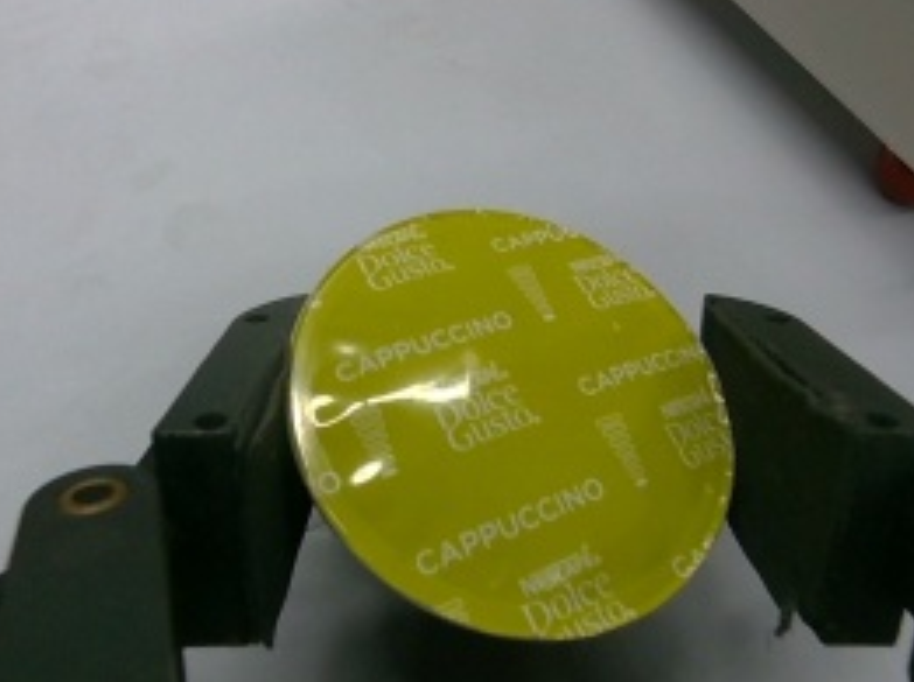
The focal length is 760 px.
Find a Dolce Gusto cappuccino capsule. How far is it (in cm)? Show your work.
Location: (513, 431)
Endpoints: (295, 424), (726, 424)
Size in pixels = 726 - 295 = 431 px
Real size: about 4.8 cm
Depth = focal length * real size / size in pixels = 760 * 4.8 / 431 = 8.5 cm
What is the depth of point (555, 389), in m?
0.084
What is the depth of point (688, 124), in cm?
17.3
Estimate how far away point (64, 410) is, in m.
0.127
